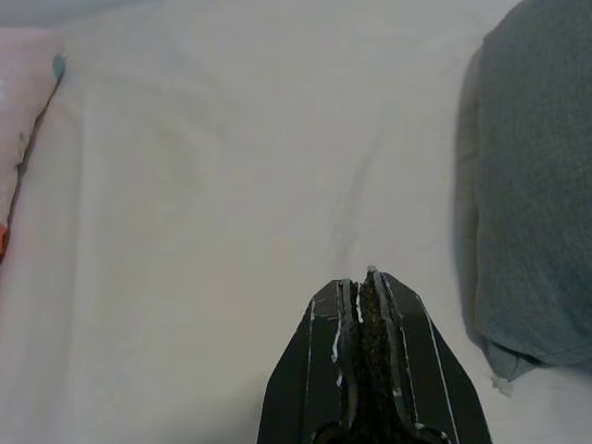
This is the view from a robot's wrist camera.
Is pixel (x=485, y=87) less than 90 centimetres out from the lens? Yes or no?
Yes
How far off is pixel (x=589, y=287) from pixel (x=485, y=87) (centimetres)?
22.1 centimetres
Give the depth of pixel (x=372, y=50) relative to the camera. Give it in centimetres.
56.0 centimetres
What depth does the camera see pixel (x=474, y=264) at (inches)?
14.8 inches
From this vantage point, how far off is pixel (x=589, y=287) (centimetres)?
26.8 centimetres
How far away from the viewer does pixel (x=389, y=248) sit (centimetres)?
40.4 centimetres
